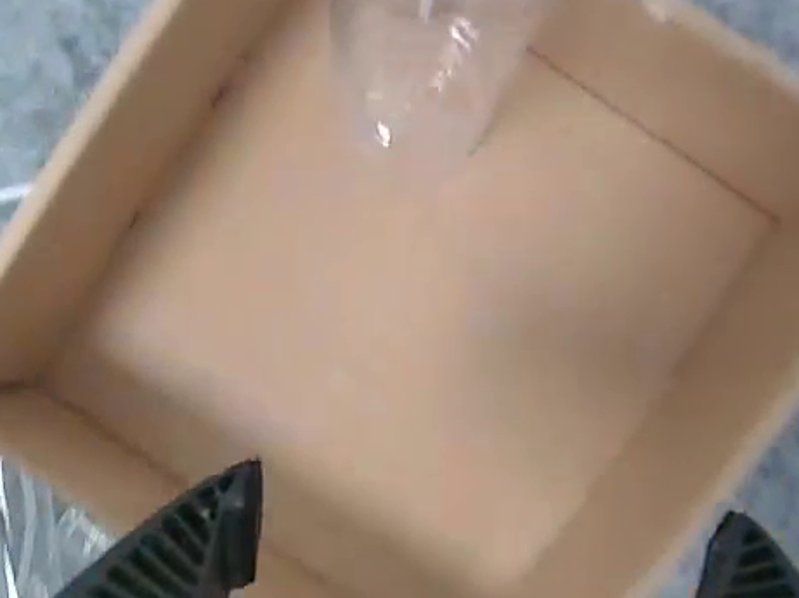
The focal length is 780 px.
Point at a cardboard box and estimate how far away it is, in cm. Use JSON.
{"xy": [503, 380], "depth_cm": 21.5}
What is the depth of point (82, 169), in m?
0.17
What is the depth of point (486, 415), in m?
0.21
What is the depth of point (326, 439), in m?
0.22
